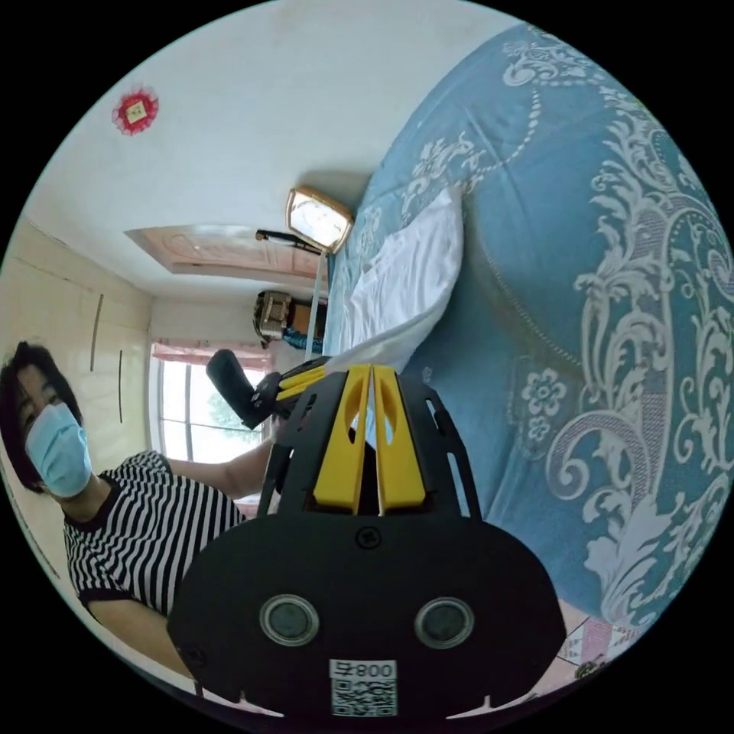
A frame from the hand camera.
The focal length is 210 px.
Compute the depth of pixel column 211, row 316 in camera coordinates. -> Somewhere near 3.26 meters.
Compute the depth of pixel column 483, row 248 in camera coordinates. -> Somewhere near 0.26 meters.
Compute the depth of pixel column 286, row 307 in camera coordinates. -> Somewhere near 2.90 meters.
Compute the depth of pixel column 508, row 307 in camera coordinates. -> Somewhere near 0.23 meters.
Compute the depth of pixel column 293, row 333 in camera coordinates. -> Somewhere near 3.17 meters.
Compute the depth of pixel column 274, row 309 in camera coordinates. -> Somewhere near 2.83 meters.
